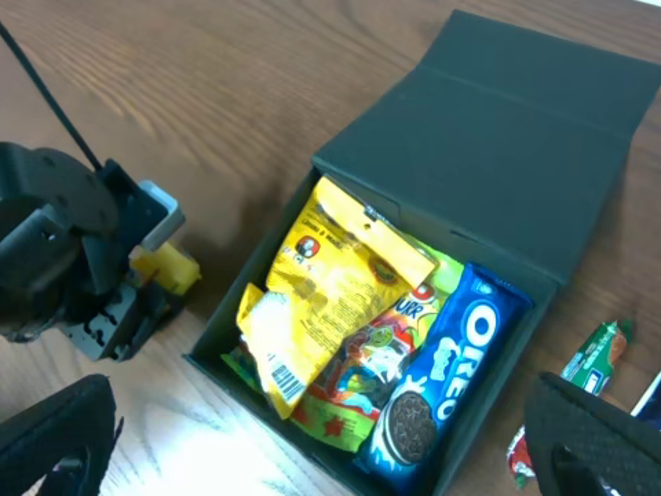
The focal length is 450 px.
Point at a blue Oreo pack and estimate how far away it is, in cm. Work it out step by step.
Location: (486, 303)
Endpoints: (414, 362), (466, 395)
Size in pixels = √((466 - 414)² + (395 - 362)²) = 62 px
Actual size ≈ 4.1 cm
Depth = focal length · actual size / size in pixels = 450 · 4.1 / 62 = 29.8 cm
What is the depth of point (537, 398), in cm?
8.8
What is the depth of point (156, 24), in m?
0.562
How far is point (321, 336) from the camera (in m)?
0.322
